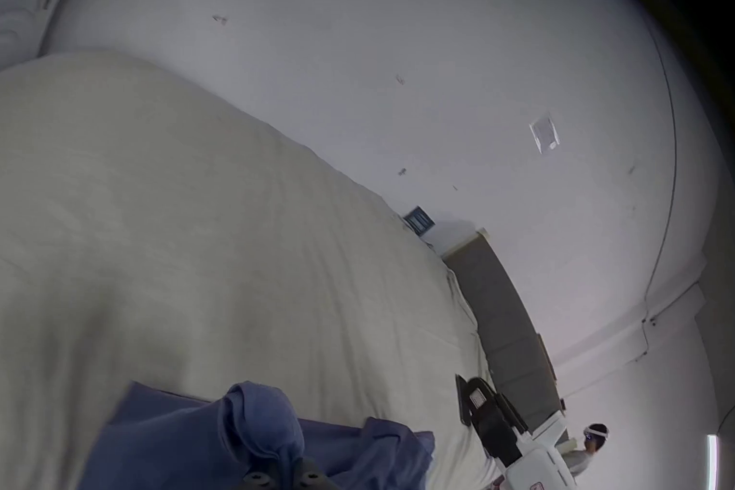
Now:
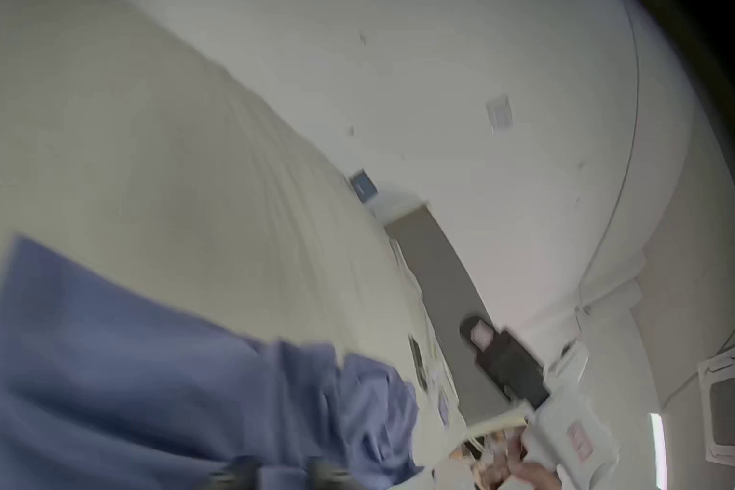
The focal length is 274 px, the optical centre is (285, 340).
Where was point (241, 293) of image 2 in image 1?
[293, 387]
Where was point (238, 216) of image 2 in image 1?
[292, 318]
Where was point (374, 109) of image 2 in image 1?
[421, 144]
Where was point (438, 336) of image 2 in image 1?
[491, 368]
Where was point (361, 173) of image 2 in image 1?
[417, 209]
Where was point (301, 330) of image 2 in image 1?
[338, 404]
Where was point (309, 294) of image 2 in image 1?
[349, 371]
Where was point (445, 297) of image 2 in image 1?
[499, 330]
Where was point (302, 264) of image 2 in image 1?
[345, 343]
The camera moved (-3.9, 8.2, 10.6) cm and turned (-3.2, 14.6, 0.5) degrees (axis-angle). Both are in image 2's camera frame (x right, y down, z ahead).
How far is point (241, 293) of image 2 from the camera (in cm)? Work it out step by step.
Match in image 1: (293, 387)
Lens distortion: small
Without the rotation = (293, 387) rotated by (3.2, -14.6, -0.5) degrees = (223, 373)
Parallax in y = 373 - 293 = 80 px
Pixels from centre = 373 - 340 = 33 px
Depth = (focal length * move down - pixels from centre * move ahead) / parallax = (274 * 8.2 - 33 * 10.6) / 80 = (2246.8 - 349.8) / 80 = 1897 / 80 = 23.7 cm
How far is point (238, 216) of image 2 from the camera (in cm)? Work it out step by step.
Match in image 1: (292, 318)
Lens distortion: too large to triangulate
Depth ≈ 27.6 cm
